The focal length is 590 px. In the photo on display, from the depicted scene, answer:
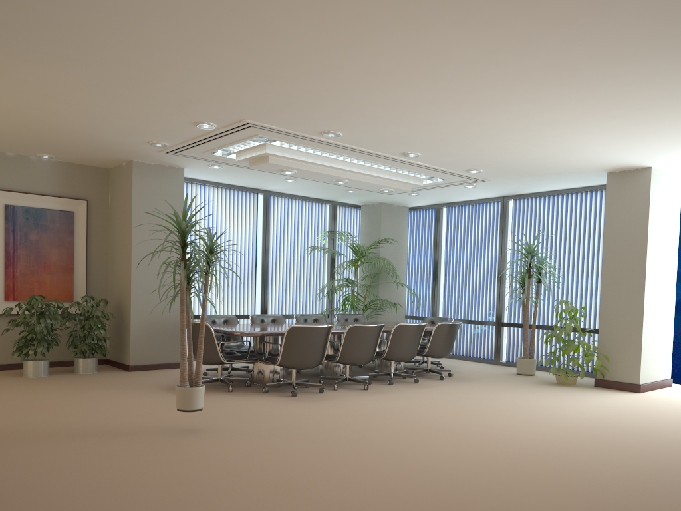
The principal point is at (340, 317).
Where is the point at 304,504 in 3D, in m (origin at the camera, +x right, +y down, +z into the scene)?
(-0.21, 1.10, 3.48)

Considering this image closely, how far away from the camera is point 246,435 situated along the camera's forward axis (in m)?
5.05

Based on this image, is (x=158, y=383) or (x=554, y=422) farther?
(x=158, y=383)

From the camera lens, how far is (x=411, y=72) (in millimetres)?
4732

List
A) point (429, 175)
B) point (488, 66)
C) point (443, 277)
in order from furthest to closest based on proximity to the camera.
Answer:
point (443, 277) > point (429, 175) > point (488, 66)

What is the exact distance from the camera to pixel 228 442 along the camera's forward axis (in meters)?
4.82

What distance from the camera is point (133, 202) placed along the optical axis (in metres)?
8.42

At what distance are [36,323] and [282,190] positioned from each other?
476cm

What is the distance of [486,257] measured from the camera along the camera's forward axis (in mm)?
10939

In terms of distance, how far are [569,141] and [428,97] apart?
7.41ft

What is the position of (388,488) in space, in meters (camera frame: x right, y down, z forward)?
(0.31, 1.11, 3.80)

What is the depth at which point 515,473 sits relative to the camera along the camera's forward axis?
13.8 ft

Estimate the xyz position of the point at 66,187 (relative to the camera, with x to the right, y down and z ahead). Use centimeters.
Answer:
(-406, -192, 869)

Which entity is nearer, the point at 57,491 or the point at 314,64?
the point at 57,491

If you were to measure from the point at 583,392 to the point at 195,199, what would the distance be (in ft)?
22.2

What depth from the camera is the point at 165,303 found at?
28.9 ft

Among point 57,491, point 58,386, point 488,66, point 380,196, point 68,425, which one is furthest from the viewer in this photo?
point 380,196

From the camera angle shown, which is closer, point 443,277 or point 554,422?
point 554,422

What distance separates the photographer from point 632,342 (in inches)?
316

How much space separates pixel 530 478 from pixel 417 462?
0.81 metres

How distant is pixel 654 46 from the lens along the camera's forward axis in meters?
4.10

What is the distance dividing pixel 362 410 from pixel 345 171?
3.63 metres

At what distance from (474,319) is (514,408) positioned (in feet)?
15.6
